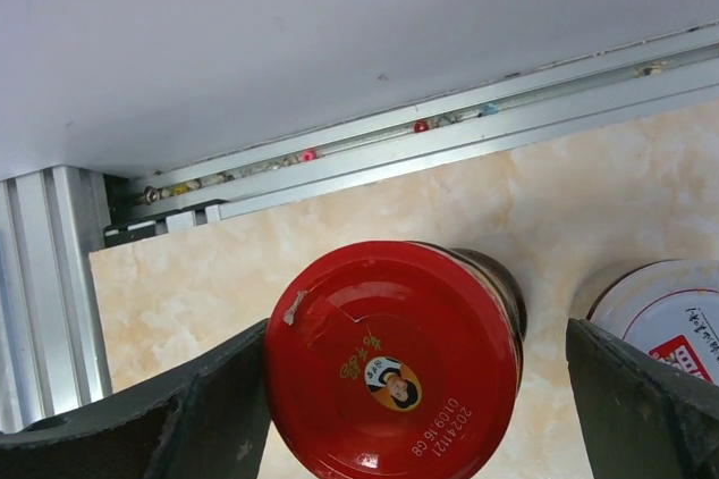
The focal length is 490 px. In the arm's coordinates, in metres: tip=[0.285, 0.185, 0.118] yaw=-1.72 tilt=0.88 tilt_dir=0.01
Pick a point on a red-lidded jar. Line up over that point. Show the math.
Red-lidded jar: at (397, 328)
Where the gripper would land: (424, 332)
Error right in the picture ~ -0.001 m
Error up in the picture ~ 0.005 m
Picture right, in the arm's axes = (cos(yaw), sin(yaw)) = (cos(-1.72), sin(-1.72)) = (-0.149, -0.989)
Picture up, in the arm's axes = (-sin(yaw), cos(yaw)) = (0.989, -0.149)
Move = error right * picture right + error up * picture up = -0.001 * (-0.149, -0.989) + 0.005 * (0.989, -0.149) = (0.005, 0.000) m
New position = tip + move = (0.285, 0.185) + (0.005, 0.000) = (0.290, 0.185) m
Length of the move = sqrt(0.005**2 + 0.000**2) = 0.005 m
Lined up before the move (within 0.02 m)? 0.005 < 0.02, so yes
